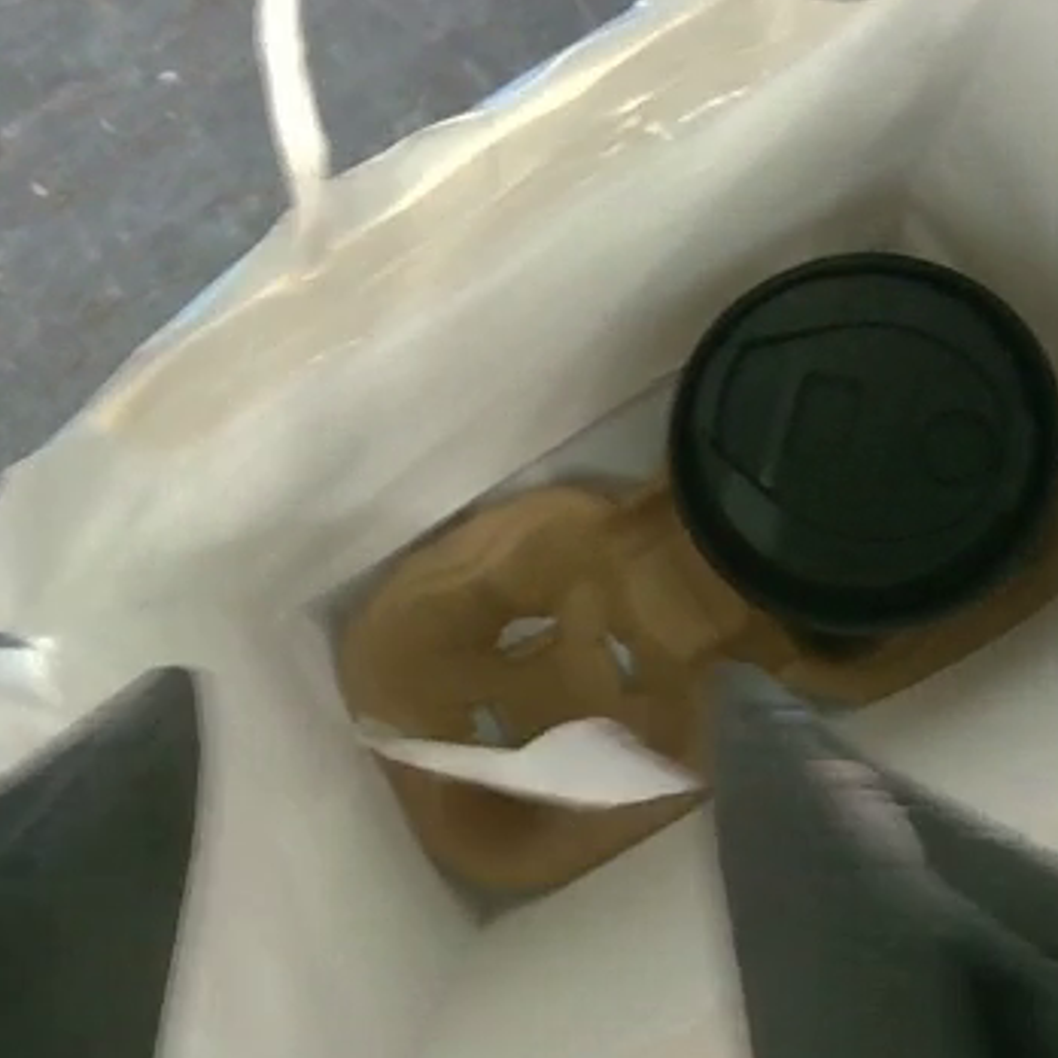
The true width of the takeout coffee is 87mm.
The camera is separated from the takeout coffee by 293mm.
